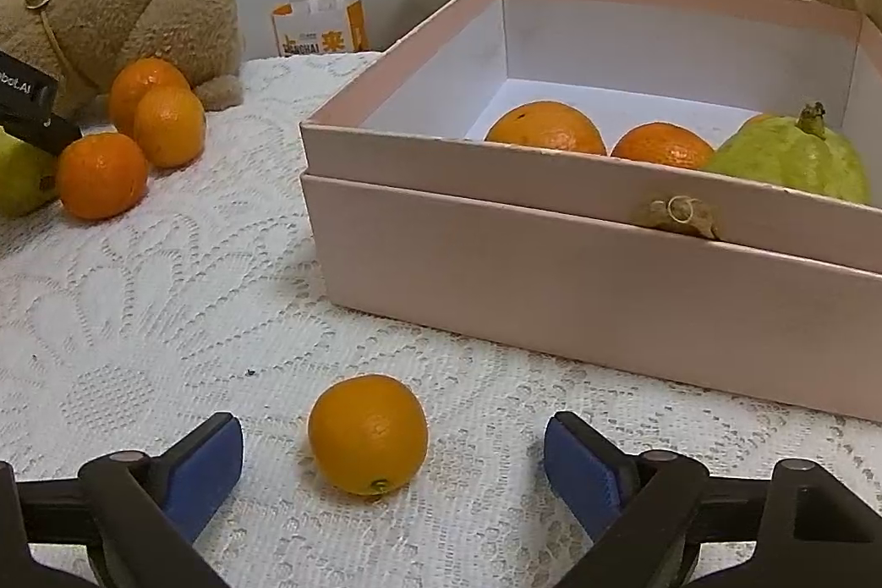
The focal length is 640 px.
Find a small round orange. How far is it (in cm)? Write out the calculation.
Location: (367, 435)
Edge pixels: (349, 378), (388, 495)
Size in the image = sqrt((388 - 349)^2 + (495 - 378)^2) = 123 px
Physical size: about 3.0 cm
Depth = focal length * physical size / size in the image = 640 * 3.0 / 123 = 15.6 cm
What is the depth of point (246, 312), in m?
0.227
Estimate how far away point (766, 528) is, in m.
0.066
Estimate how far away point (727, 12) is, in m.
0.282
